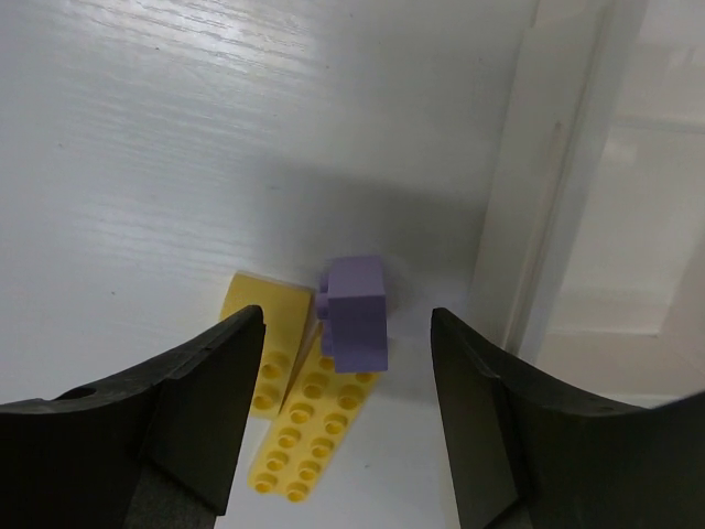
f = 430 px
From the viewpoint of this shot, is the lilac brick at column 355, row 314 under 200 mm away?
Yes
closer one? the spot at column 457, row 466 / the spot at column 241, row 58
The spot at column 457, row 466
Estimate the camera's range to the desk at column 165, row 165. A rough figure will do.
Around 151 mm
